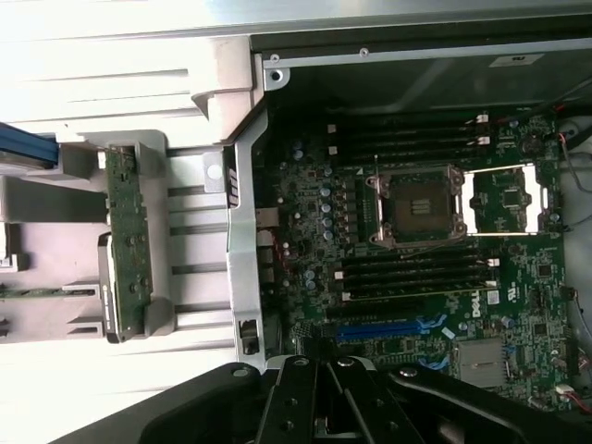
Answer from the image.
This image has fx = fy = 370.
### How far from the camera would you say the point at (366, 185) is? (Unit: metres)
0.351 metres.

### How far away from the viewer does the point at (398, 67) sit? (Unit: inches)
Roughly 8.7 inches.

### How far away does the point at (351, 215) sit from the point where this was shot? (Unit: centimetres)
It's 34.6 centimetres away.

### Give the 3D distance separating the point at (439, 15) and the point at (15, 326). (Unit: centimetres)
Just about 53.4 centimetres.

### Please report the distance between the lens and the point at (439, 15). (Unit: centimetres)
That's 36.8 centimetres.

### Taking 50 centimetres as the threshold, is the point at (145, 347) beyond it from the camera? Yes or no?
no

